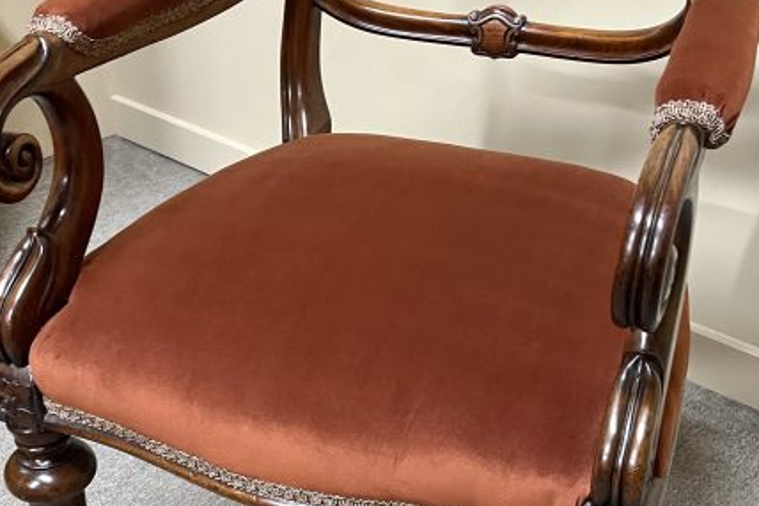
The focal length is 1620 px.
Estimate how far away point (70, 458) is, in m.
1.34
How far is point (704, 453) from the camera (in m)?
1.81
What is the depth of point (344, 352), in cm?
121.1
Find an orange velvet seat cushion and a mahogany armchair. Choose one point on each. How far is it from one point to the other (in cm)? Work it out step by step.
Orange velvet seat cushion: pixel (360, 325), depth ≈ 123.1 cm
Mahogany armchair: pixel (391, 240), depth ≈ 132.2 cm
Offset in the image plane ≈ 7.3 cm
Depth offset = 132.2 − 123.1 = 9.1 cm
Straight-line distance = √(offset in the image plane² + depth offset²) = √(7.3² + 9.1²) = 11.7 cm
